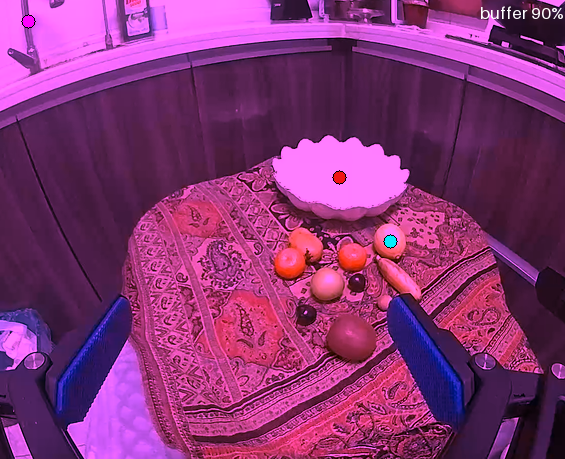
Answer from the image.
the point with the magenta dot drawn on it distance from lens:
566 mm
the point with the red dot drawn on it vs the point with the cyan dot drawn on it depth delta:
213 mm
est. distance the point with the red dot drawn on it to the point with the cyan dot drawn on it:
257 mm
